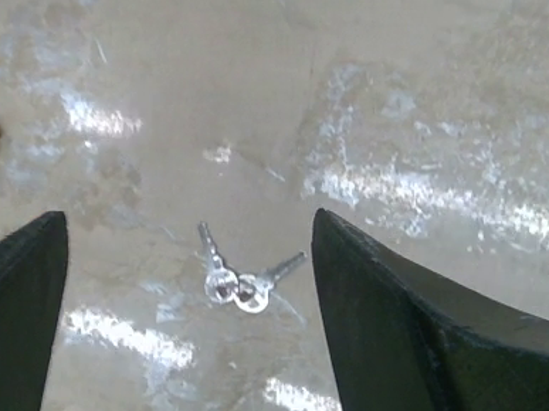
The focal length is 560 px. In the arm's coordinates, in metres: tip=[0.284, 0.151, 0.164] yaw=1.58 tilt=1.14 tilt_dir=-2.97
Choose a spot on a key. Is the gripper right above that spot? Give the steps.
Key: pixel (254, 292)
Where the gripper would land: (288, 255)
Gap right in the image ≈ -0.018 m
Gap up in the image ≈ -0.019 m
Image right, in the arm's axes = (cos(yaw), sin(yaw)) = (cos(1.58), sin(1.58)) = (-0.009, 1.000)
Image up, in the arm's axes = (-sin(yaw), cos(yaw)) = (-1.000, -0.009)
Move = gap right × image right + gap up × image up = -0.018 × (-0.009, 1.000) + (-0.019) × (-1.000, -0.009) = (0.019, -0.018) m
Target = tip + move = (0.284, 0.151) + (0.019, -0.018) = (0.303, 0.133) m
Length of the move = √(0.019² + (-0.018)²) = 0.026 m
Lined up (within 0.02 m)? 0.026 ≥ 0.02, so no
